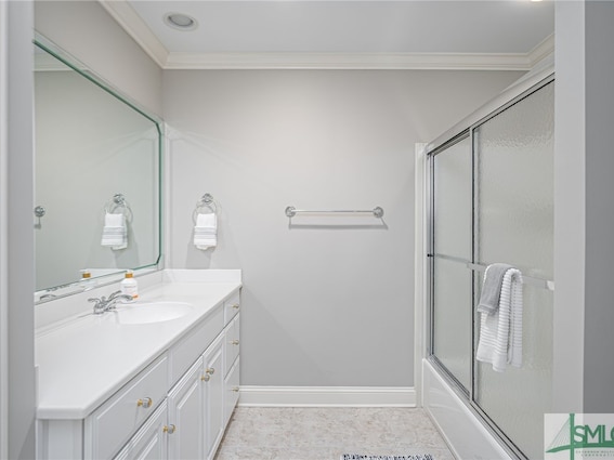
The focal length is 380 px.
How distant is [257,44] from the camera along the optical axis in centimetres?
243

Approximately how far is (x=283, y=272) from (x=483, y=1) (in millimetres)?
1965

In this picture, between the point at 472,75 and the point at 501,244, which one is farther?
the point at 472,75

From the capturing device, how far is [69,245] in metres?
1.65

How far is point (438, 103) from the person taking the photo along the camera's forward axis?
2613 mm

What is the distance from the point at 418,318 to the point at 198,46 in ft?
7.73

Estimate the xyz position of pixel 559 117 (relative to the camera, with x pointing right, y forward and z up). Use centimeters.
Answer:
(61, 91, 27)

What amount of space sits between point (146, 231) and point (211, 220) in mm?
409

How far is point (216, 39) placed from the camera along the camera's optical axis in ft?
7.77

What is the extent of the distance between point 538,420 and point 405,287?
1.30 metres

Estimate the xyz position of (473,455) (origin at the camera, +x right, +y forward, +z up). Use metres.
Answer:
(0.78, 1.75, -1.05)

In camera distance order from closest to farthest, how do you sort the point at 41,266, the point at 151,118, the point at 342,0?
the point at 41,266 → the point at 342,0 → the point at 151,118

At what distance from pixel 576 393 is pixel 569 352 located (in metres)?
0.09

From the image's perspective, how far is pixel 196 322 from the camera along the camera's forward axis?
1560 mm

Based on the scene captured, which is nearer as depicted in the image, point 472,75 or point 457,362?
point 457,362

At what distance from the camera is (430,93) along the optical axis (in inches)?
103

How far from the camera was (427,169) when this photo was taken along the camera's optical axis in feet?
8.38

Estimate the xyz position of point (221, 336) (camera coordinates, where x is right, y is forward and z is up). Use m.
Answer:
(-0.47, 2.07, -0.59)

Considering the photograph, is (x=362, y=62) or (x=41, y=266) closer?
(x=41, y=266)

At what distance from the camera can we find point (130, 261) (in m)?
2.18

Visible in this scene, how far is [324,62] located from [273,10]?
59 cm

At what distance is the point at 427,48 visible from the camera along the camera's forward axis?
97.2 inches

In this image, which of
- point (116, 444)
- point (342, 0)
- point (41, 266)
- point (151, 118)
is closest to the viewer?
point (116, 444)
